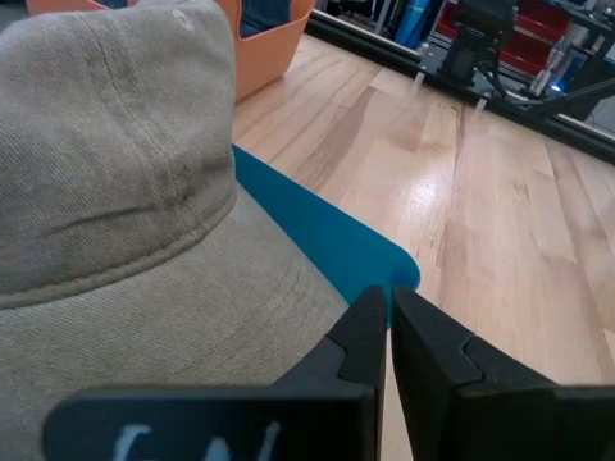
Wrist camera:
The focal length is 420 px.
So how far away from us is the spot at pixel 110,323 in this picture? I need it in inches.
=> That's 4.9 inches.
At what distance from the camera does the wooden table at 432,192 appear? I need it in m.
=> Around 0.397 meters.
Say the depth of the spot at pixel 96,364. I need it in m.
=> That's 0.120 meters.
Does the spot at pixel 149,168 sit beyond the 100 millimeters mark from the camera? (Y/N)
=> Y.
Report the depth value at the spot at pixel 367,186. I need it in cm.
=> The spot at pixel 367,186 sits about 37.4 centimeters away.
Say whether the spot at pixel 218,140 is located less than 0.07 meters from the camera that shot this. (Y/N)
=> N.
